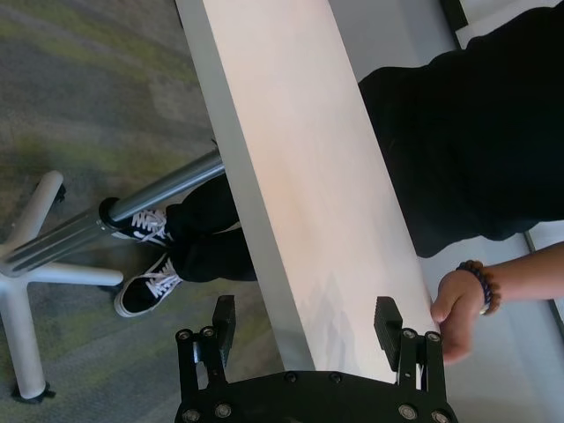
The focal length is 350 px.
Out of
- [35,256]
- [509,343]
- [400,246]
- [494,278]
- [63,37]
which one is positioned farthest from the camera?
[509,343]

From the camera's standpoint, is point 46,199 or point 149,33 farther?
point 149,33

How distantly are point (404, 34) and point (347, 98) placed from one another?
1034 mm

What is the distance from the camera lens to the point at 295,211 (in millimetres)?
185

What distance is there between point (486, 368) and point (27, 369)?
1.33 metres

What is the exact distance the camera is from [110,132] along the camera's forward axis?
42.14 inches

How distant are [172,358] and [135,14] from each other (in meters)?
1.26

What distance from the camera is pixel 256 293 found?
4.717ft

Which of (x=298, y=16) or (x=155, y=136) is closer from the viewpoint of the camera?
(x=298, y=16)

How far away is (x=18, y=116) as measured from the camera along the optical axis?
2.790 feet

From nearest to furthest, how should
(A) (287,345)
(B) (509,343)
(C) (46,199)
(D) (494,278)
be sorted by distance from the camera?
1. (A) (287,345)
2. (D) (494,278)
3. (C) (46,199)
4. (B) (509,343)

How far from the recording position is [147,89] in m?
1.26

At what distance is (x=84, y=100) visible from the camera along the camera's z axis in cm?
102.2

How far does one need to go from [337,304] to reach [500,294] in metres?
0.37

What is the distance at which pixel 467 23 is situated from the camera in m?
1.14

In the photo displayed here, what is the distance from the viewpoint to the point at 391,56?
127.1 cm

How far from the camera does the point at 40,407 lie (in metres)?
0.71

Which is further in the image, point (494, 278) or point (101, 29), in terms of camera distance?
point (101, 29)

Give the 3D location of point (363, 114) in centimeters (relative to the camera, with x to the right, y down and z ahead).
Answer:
(11.4, -13.9, 48.7)

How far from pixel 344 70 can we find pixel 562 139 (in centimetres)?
28.9

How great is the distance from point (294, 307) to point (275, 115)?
110 millimetres

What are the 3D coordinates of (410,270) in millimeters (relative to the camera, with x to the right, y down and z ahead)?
(157, 70, 424)

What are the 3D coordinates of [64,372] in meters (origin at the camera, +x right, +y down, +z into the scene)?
(-0.485, 0.355, 0.768)
